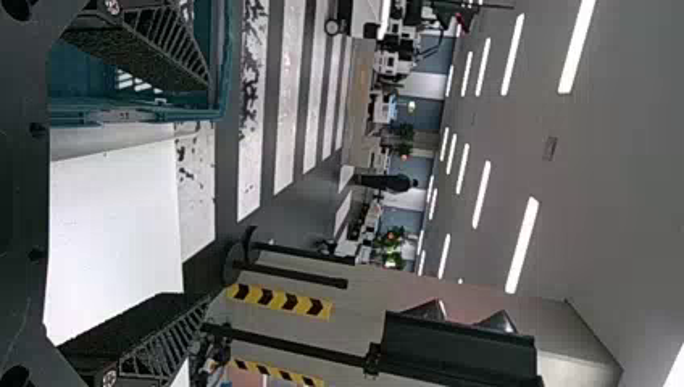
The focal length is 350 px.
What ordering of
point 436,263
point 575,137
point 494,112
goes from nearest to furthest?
point 575,137 < point 494,112 < point 436,263

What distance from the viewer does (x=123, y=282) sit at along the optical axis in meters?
0.517

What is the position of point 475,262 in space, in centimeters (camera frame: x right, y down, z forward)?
(229.2, 121.4, 602.1)

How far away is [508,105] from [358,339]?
4647 millimetres

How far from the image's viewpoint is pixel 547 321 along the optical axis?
8.717ft

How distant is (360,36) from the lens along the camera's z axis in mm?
4131

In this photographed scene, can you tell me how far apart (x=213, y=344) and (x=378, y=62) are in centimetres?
786.2

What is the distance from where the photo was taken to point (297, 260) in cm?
329.5

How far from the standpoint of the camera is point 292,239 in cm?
421.8

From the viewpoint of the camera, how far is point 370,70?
799.9cm

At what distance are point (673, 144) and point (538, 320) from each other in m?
1.480

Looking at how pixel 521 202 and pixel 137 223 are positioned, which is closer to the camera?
pixel 137 223

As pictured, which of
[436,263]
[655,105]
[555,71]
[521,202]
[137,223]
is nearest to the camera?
[137,223]

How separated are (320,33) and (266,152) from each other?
1.866 metres

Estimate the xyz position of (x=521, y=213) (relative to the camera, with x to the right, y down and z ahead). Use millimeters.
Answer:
(2215, 270, 4295)

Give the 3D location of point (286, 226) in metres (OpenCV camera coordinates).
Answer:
(-0.619, 0.386, 3.889)

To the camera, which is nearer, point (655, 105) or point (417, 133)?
point (655, 105)

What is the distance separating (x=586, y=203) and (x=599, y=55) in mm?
1335

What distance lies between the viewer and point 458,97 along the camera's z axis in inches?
427.92

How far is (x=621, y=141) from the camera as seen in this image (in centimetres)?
255.9

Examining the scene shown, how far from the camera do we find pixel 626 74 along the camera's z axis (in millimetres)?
2629

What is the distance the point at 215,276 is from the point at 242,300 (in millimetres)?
332

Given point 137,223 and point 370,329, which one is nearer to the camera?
point 137,223
